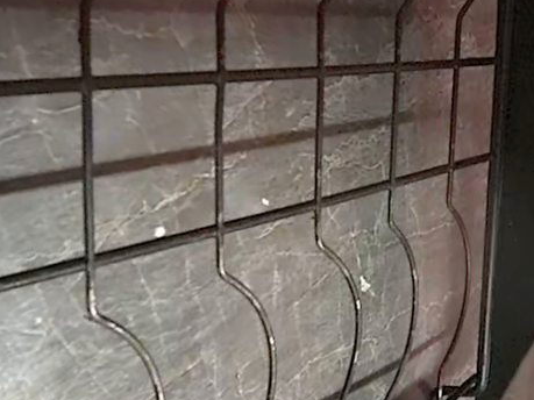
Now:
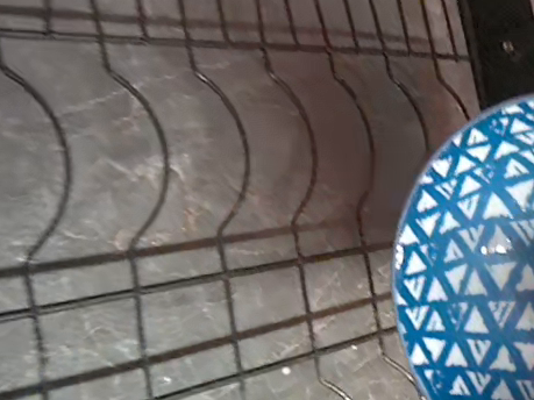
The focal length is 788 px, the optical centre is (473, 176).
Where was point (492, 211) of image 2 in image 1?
moved
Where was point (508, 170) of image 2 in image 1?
moved
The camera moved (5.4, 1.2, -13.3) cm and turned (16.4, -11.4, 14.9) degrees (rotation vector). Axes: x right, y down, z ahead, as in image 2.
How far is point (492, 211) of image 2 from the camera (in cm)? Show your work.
Match in image 1: it moved, so can't triangulate
Depth ≈ 26.7 cm
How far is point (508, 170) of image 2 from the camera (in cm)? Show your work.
Match in image 1: it moved, so can't triangulate
Depth ≈ 26.2 cm
